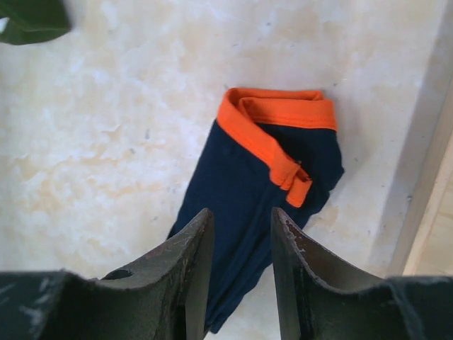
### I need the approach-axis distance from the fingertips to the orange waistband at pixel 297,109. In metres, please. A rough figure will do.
0.09 metres

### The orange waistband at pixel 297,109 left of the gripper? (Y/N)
N

